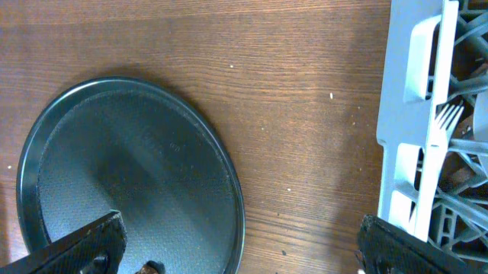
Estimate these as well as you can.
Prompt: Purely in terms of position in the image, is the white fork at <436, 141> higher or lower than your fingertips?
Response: higher

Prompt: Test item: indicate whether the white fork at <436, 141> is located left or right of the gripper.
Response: right

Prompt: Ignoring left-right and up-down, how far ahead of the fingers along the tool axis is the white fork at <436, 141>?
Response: 7.5 cm

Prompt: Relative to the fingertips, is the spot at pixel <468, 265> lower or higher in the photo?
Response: lower

